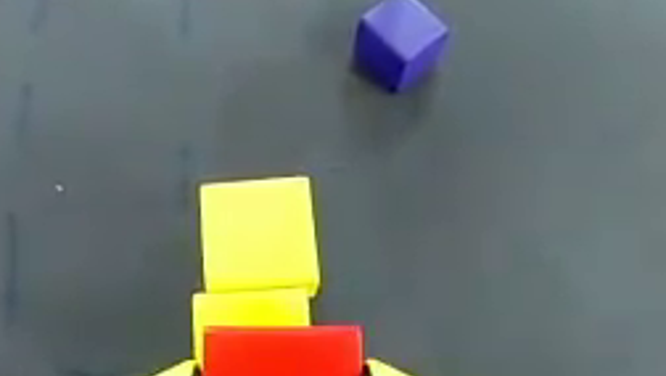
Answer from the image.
The yellow cube located at (257,223) has a depth from the camera of 14.9 cm.
From the image, the width of the yellow cube located at (257,223) is estimated at 3.0 cm.
